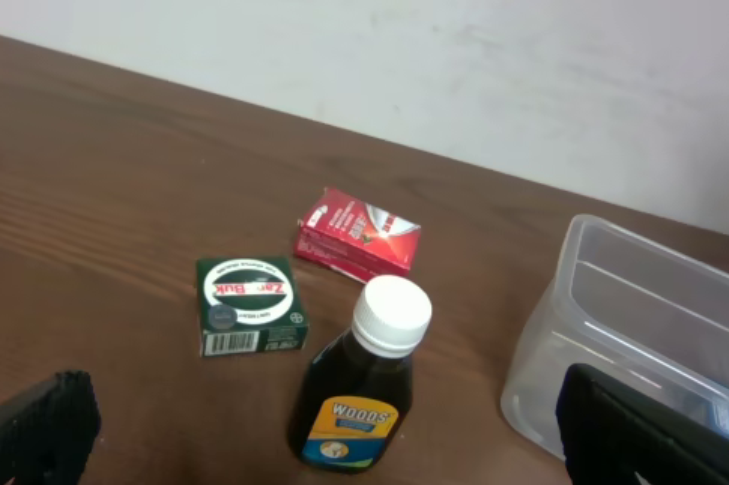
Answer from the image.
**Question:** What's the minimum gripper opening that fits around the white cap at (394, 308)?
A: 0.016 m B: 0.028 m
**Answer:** B

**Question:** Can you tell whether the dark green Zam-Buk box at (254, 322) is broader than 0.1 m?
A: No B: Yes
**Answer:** A

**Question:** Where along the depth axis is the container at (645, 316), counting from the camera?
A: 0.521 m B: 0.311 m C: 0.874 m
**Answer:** B

